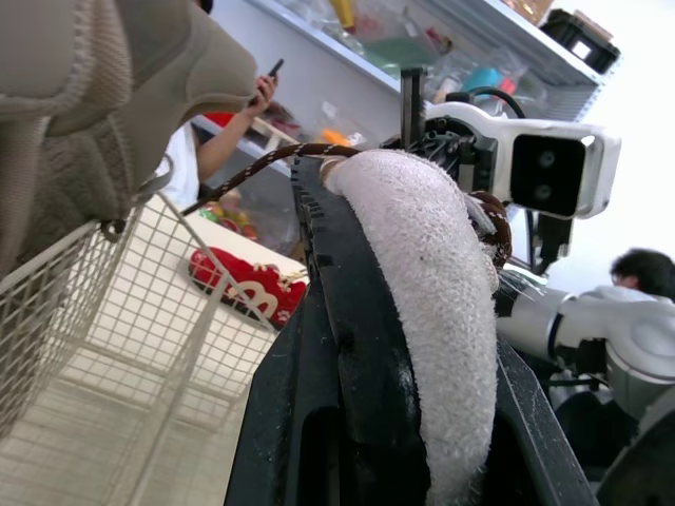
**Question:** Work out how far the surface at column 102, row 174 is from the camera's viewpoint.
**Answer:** The depth is 192mm.

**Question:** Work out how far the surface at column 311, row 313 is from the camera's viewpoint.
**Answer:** The depth is 70mm.

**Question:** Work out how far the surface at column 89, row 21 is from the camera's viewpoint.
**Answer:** The depth is 77mm.

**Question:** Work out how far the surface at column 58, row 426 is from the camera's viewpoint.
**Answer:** The depth is 292mm.

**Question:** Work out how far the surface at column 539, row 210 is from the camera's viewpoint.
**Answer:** The depth is 219mm.

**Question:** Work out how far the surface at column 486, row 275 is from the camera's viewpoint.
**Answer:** The depth is 63mm.

